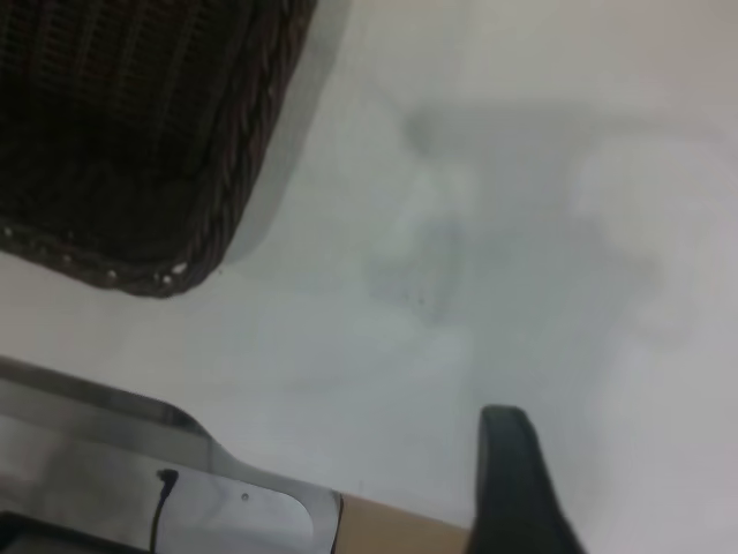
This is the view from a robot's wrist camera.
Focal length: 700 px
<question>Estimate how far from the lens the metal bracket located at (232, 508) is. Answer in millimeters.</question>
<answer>Its depth is about 745 millimeters.</answer>
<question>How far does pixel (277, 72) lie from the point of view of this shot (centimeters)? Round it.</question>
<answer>About 28 centimeters from the camera.</answer>
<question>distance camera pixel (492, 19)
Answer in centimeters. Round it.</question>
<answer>Depth: 36 centimeters.</answer>
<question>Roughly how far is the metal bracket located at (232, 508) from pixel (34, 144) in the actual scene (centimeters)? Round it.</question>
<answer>50 centimeters</answer>
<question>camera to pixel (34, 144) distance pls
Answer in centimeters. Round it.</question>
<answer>Roughly 36 centimeters from the viewpoint.</answer>
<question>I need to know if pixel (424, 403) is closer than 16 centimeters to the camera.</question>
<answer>No.</answer>
